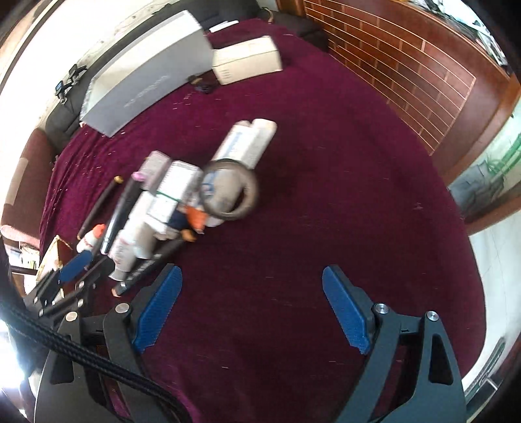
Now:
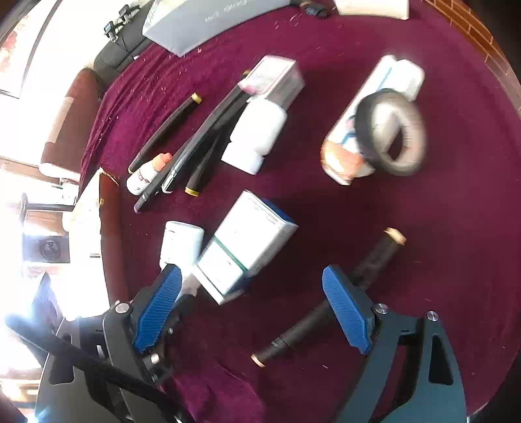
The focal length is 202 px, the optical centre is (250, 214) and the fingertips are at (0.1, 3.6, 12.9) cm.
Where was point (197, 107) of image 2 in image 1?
[119, 186]
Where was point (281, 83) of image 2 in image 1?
[157, 177]
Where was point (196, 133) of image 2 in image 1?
[115, 211]
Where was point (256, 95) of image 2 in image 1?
[143, 185]
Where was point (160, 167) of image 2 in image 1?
[98, 235]
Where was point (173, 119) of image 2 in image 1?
[104, 197]
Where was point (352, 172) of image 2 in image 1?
[202, 225]
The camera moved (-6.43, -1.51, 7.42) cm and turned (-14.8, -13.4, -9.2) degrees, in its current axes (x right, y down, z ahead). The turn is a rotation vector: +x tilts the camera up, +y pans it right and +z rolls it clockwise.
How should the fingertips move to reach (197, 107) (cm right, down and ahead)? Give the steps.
Match in image 1: (119, 186)
Lens distortion: too large to triangulate
Estimated depth ~ 21.7 cm
Right of the camera ~ -6.6 cm
Down from the camera ~ -13.2 cm
From the fingertips = (right, down, depth) - fingertips = (-6.6, -13.2, 21.7) - (0.1, 3.6, 12.9) = (-6.7, -16.8, 8.8) cm
Would the fingertips close on that exact spot? no
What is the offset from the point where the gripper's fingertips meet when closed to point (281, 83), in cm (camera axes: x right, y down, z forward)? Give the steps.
Match in image 1: (157, 177)
Lens distortion: too large to triangulate
Estimated depth ~ 13.4 cm
Right of the camera ~ 2.4 cm
Down from the camera ~ -10.4 cm
From the fingertips = (right, down, depth) - fingertips = (2.4, -10.4, 13.4) - (0.1, 3.6, 12.9) = (2.3, -14.0, 0.5) cm
Would the fingertips close on that exact spot? no
